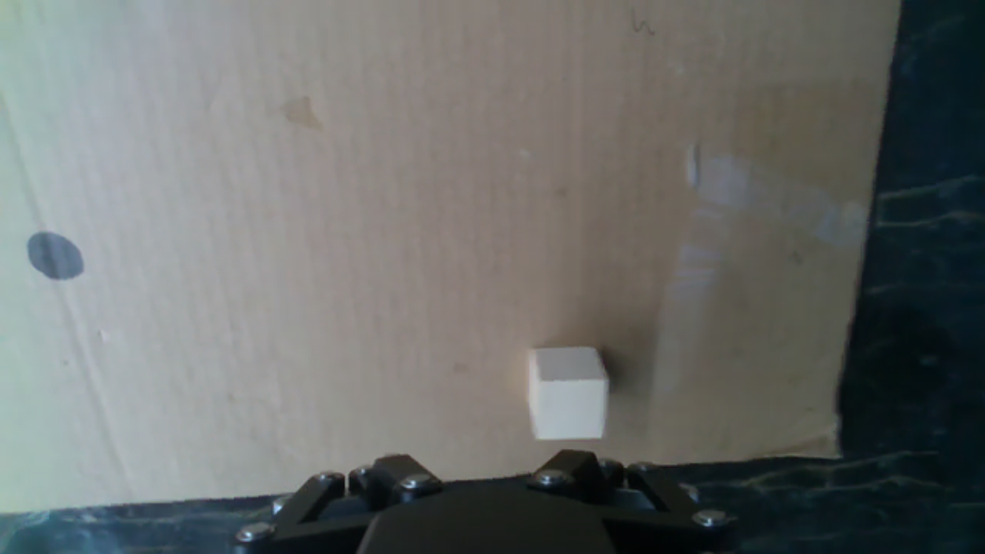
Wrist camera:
The span of the block from edge to edge is 3.4cm.
